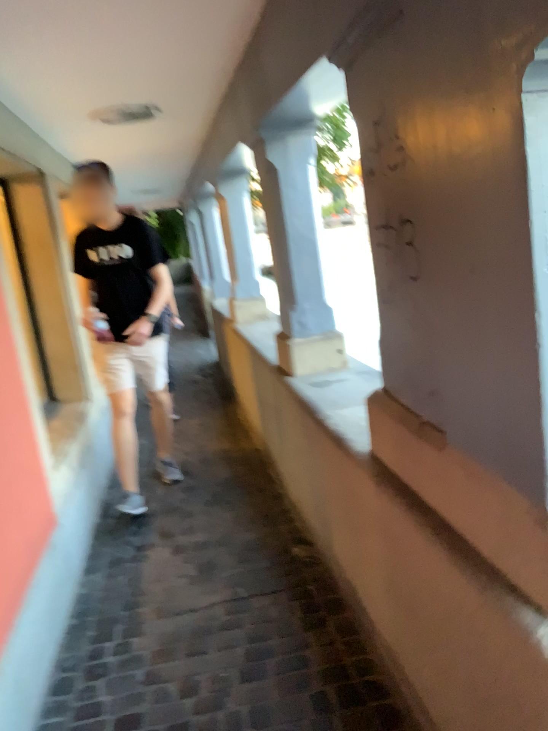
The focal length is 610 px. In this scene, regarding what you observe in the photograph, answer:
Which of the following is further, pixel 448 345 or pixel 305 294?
pixel 305 294

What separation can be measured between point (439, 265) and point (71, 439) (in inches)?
97.3

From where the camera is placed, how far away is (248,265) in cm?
458

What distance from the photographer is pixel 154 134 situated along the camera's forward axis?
3.98 meters

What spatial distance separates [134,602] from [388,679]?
1.05m

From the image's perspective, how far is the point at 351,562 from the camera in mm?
2023

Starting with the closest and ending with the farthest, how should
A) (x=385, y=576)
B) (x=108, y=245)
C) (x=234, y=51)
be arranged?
(x=385, y=576)
(x=234, y=51)
(x=108, y=245)

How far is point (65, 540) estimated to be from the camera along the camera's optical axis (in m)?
2.55

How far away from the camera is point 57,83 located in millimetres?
2605

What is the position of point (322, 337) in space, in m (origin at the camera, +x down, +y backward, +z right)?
(-0.10, -2.87, 0.23)

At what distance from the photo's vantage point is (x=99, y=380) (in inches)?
132

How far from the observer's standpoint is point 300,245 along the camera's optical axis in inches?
110

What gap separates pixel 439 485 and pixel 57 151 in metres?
3.21

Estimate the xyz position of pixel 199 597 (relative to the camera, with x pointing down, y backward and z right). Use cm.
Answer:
(94, -239, -29)

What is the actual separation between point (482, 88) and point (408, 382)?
0.76m

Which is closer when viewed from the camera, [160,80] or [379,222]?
[379,222]

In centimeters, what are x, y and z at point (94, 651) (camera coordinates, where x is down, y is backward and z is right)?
(103, -215, -63)

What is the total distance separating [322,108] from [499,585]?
1.91 meters

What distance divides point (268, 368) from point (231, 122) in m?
1.26

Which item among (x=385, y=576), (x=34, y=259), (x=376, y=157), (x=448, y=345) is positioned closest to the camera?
(x=448, y=345)

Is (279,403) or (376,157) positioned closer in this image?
(376,157)

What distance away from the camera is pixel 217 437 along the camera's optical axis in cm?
433

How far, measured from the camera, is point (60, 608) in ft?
7.60
